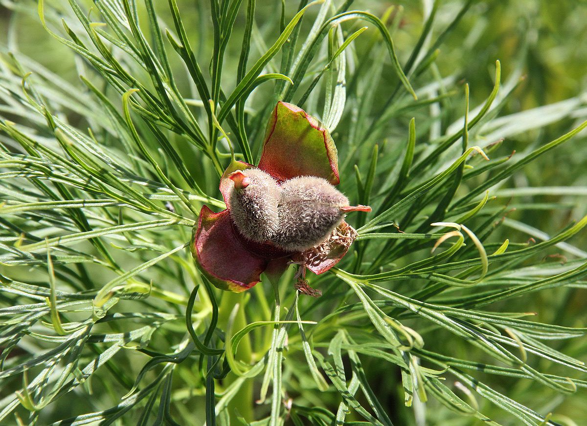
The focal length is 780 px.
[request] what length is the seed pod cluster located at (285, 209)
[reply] 1.3 inches
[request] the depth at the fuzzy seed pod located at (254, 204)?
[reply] 7.4 inches
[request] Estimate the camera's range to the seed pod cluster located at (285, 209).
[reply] 7.5 inches
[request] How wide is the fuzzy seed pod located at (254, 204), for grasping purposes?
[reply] 0.5 inches
